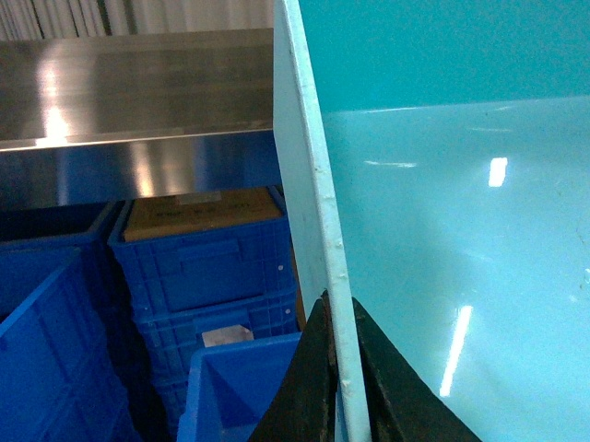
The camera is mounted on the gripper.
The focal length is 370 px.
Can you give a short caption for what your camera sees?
Blue bins beside a glossy turquoise surface
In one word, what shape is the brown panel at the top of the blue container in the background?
Rectangular
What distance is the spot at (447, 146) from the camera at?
0.193m.
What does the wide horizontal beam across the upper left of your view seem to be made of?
It seems to be made of shiny metal.
